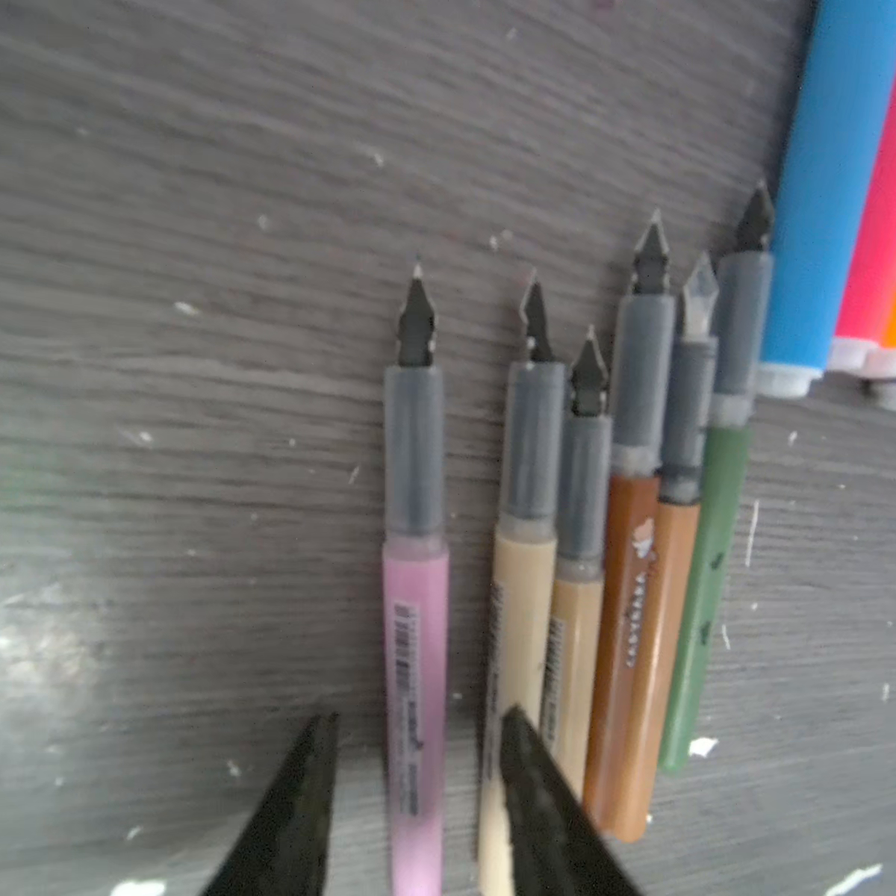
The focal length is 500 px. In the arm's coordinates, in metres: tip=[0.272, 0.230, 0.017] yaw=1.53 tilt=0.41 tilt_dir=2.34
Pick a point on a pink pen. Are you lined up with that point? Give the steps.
Pink pen: pixel (416, 620)
Where the gripper would land: (416, 740)
Gap right in the picture ≈ 0.000 m
Gap up in the picture ≈ 0.024 m
Picture right, in the arm's axes = (cos(yaw), sin(yaw)) = (cos(1.53), sin(1.53)) = (0.041, 0.999)
Picture up, in the arm's axes = (-sin(yaw), cos(yaw)) = (-0.999, 0.041)
Move = gap right × picture right + gap up × picture up = 0.000 × (0.041, 0.999) + 0.024 × (-0.999, 0.041) = (-0.024, 0.001) m
Target = tip + move = (0.272, 0.230) + (-0.024, 0.001) = (0.248, 0.231) m
Distance to move = √((-0.024)² + 0.001²) = 0.024 m
Lined up (within 0.02 m)? 0.024 ≥ 0.02, so no
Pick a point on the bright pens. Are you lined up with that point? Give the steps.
Bright pens: pixel (885, 193)
Where the gripper would land: (416, 740)
Gap right in the picture ≈ 0.100 m
Gap up in the picture ≈ 0.097 m
Picture right, in the arm's axes = (cos(yaw), sin(yaw)) = (cos(1.53), sin(1.53)) = (0.041, 0.999)
Picture up, in the arm's axes = (-sin(yaw), cos(yaw)) = (-0.999, 0.041)
Move = gap right × picture right + gap up × picture up = 0.100 × (0.041, 0.999) + 0.097 × (-0.999, 0.041) = (-0.093, 0.104) m
Target = tip + move = (0.272, 0.230) + (-0.093, 0.104) = (0.179, 0.334) m
Distance to move = √((-0.093)² + 0.104²) = 0.140 m
Lined up (within 0.02 m)? 0.140 ≥ 0.02, so no
